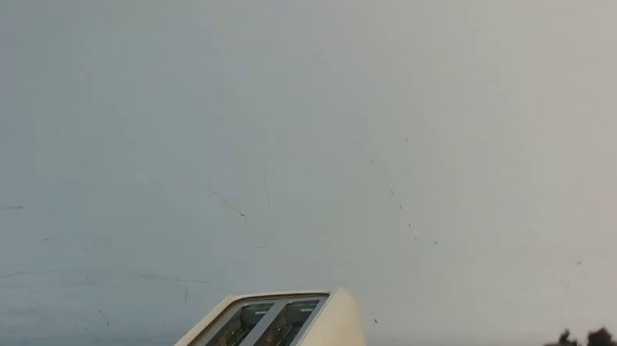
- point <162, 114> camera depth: 86.0cm.
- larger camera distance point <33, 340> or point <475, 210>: Point <33, 340>.
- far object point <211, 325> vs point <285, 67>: Point <285, 67>.
